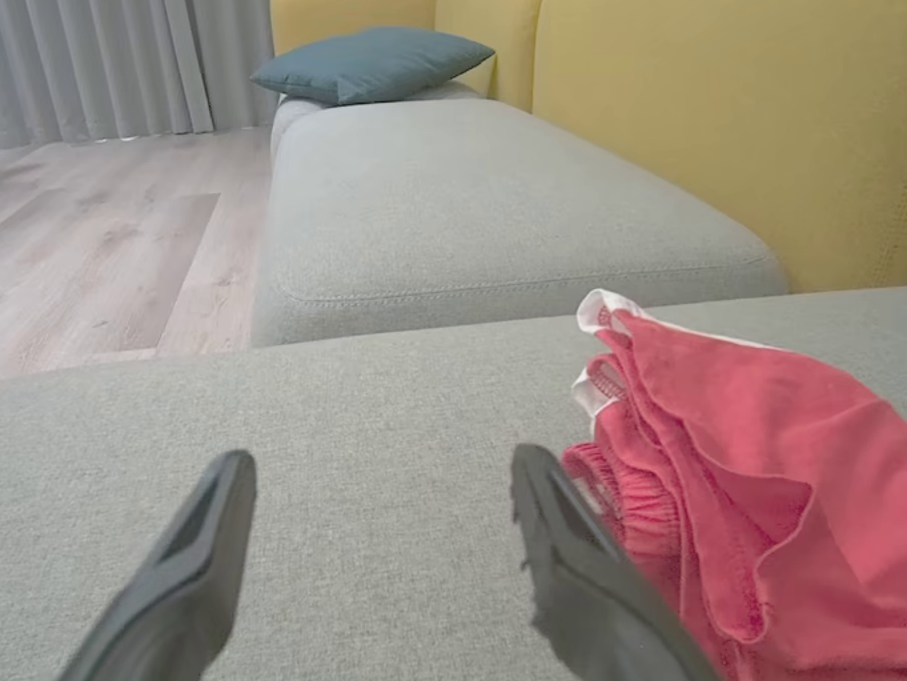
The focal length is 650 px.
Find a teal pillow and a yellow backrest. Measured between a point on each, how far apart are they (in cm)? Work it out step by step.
Teal pillow: pixel (376, 64), depth ≈ 156.6 cm
Yellow backrest: pixel (903, 73), depth ≈ 55.6 cm
Offset in the image plane ≈ 72.0 cm
Depth offset = 156.6 - 55.6 = 101.0 cm
Distance = √(offset in the image plane² + depth offset²) = √(72.0² + 101.0²) = 124.0 cm
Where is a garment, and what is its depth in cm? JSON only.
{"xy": [879, 611], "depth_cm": 19.3}
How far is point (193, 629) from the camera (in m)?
0.08
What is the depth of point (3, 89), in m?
3.30
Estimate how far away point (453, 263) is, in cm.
64.8
